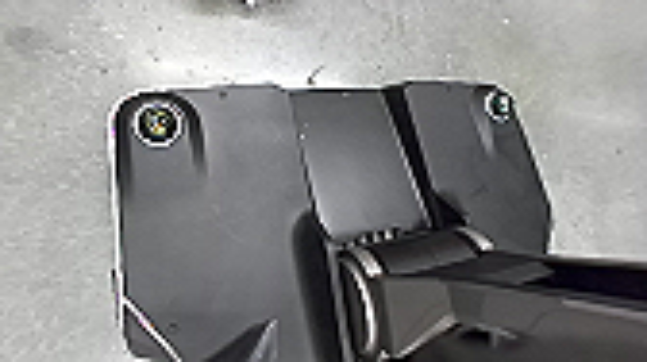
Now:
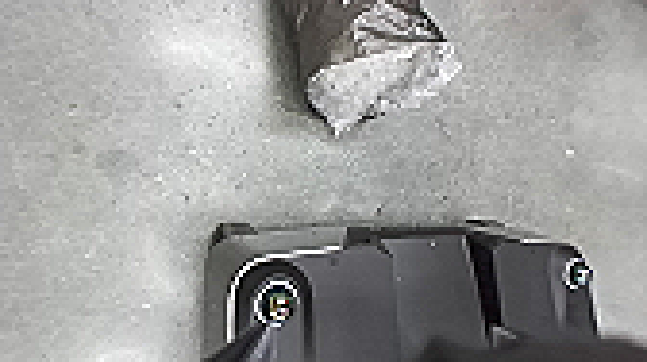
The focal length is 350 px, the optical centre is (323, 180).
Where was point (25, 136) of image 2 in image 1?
out of view
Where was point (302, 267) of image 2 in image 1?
[186, 97]
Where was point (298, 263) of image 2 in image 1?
[182, 94]
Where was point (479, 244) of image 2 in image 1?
[394, 90]
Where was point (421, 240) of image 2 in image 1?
[333, 92]
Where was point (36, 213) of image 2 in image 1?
out of view
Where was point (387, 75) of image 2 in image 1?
out of view
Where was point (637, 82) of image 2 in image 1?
out of view
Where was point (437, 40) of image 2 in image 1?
out of view
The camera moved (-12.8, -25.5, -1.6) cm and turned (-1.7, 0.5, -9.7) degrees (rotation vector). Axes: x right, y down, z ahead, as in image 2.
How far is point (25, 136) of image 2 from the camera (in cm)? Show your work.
In image 1: out of view, so can't triangulate
Estimated depth: about 58.7 cm
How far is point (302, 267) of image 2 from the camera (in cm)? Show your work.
In image 1: (186, 97)
Lens distortion: small
Without the rotation = (186, 97) rotated by (1.7, -0.5, 9.7) degrees = (198, 63)
Disparity in y = 63 - 267 = -204 px
Pixels from centre = 63 - 180 = -117 px
Depth = (focal length * move down - pixels from centre * move ahead) / disparity = (350 * (-25.5) - (-117) * (-1.6)) / (-204) = (-8925 - 187.2) / (-204) = -9112.2 / (-204) = 44.7 cm
